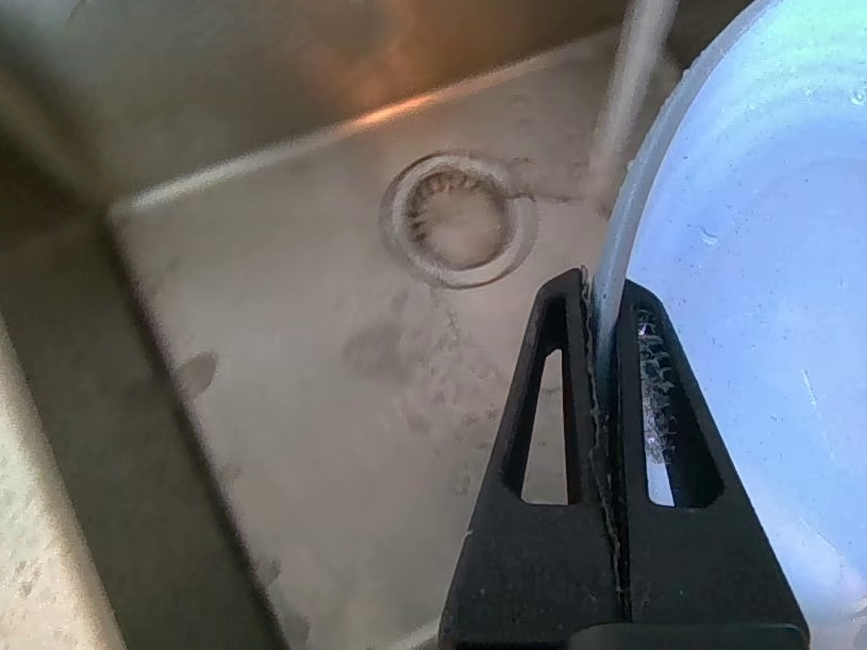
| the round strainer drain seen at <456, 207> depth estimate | 53 cm |
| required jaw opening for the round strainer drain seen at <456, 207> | 11 cm |
